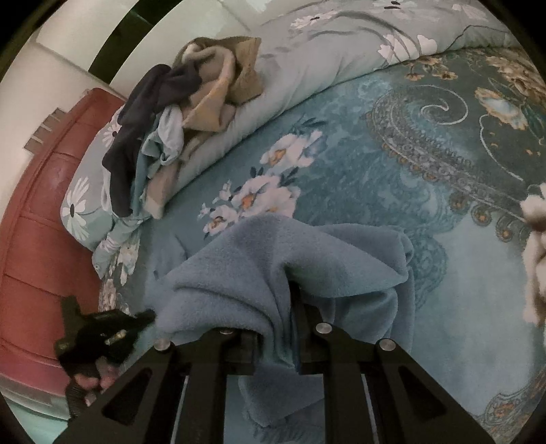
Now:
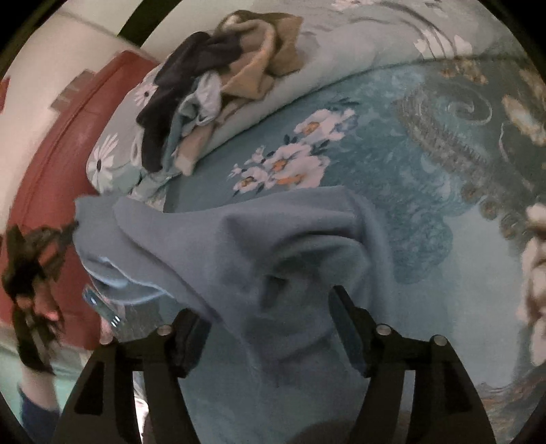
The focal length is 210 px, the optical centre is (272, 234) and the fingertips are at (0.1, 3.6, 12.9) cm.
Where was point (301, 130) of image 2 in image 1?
[268, 161]
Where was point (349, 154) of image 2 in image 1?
[321, 181]
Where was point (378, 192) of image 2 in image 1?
[358, 220]
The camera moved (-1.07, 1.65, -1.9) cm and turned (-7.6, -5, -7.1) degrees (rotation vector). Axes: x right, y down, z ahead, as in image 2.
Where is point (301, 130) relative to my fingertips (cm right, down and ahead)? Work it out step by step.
Match in image 1: (268, 161)
Lens distortion: small
Without the rotation = (268, 161) rotated by (7.6, 5, 7.1) degrees = (298, 129)
Disparity in x = 298 − 301 = -3 px, too small to triangulate
Estimated depth ≈ 28.5 cm
Right of the camera ≈ 4.5 cm
Down from the camera ≈ -15.5 cm
Offset = (right, down, depth) − fingertips = (4.5, -15.5, 28.5) − (0.1, 3.6, 12.9) = (4.4, -19.1, 15.6) cm
Is that point where the fingertips would close? no
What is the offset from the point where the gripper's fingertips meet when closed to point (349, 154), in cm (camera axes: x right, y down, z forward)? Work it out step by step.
Match in image 1: (321, 181)
Lens distortion: too large to triangulate
Estimated depth ≈ 22.4 cm
Right of the camera ≈ 9.2 cm
Down from the camera ≈ -9.4 cm
Offset = (right, down, depth) − fingertips = (9.2, -9.4, 22.4) − (0.1, 3.6, 12.9) = (9.1, -13.0, 9.5) cm
Is that point where the fingertips would close? no
